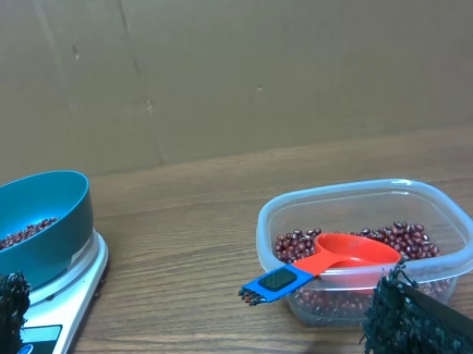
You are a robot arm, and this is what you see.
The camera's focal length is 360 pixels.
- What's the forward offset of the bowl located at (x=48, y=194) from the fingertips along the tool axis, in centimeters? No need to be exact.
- 32 centimeters
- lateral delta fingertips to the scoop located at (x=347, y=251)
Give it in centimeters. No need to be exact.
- right: 12 centimeters
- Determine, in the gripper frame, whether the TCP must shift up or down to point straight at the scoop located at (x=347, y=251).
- down
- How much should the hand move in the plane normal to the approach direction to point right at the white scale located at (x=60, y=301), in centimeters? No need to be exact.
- left: 14 centimeters, down: 20 centimeters
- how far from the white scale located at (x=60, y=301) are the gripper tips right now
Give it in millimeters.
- 306 millimeters
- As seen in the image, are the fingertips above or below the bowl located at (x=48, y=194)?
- below
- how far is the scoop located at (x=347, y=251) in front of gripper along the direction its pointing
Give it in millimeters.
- 157 millimeters
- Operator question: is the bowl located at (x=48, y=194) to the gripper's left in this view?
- yes
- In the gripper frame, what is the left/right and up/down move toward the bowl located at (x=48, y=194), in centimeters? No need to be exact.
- left: 20 centimeters, down: 15 centimeters
